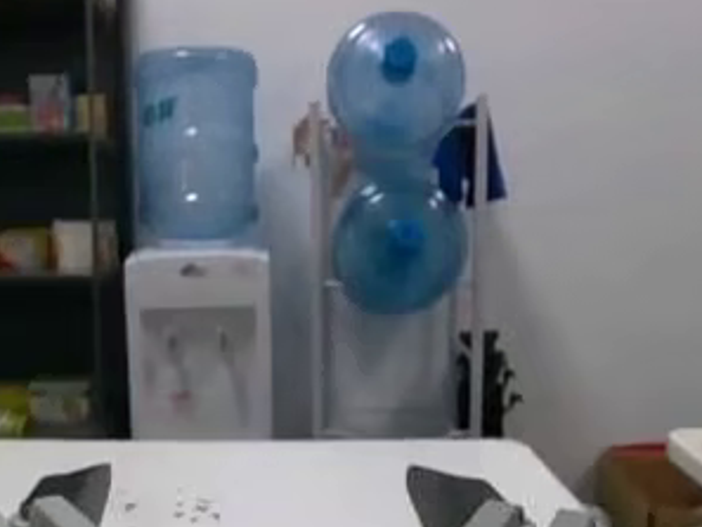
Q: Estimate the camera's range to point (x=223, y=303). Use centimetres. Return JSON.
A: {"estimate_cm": 154.1}
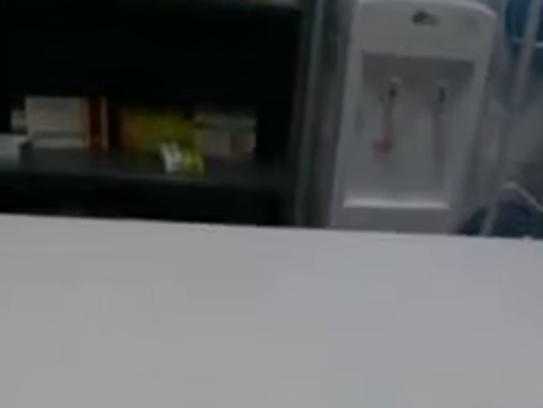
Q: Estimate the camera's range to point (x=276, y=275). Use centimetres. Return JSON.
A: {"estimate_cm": 55.3}
